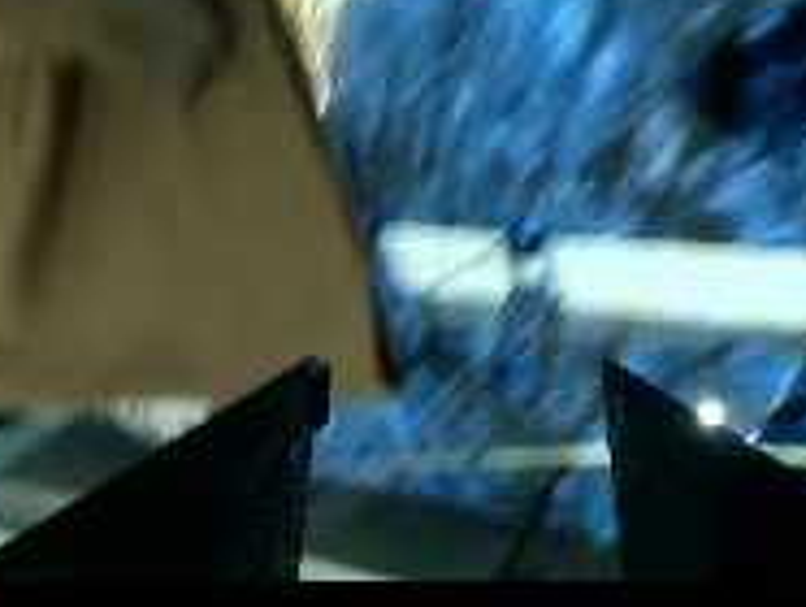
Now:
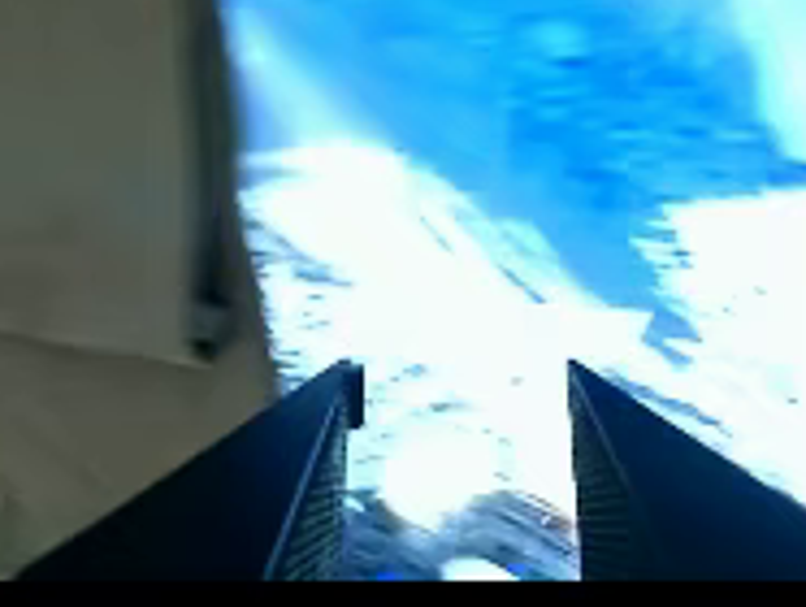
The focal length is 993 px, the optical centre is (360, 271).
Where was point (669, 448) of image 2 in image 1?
on the gripper
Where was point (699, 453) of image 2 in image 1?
on the gripper
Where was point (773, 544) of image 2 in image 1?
on the gripper
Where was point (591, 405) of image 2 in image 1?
on the gripper
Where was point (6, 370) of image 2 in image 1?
[199, 205]
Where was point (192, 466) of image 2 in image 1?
on the gripper
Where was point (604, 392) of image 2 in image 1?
on the gripper
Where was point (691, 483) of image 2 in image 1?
on the gripper
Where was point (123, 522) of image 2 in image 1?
on the gripper
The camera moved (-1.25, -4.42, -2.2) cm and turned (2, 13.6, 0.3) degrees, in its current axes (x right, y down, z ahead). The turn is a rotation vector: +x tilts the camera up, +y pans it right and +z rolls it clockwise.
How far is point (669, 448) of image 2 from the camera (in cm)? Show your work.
In image 1: it moves with the camera, so can't triangulate
Depth by eye ≈ 12.8 cm
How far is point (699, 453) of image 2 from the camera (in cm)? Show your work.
In image 1: it moves with the camera, so can't triangulate
Depth by eye ≈ 12.7 cm
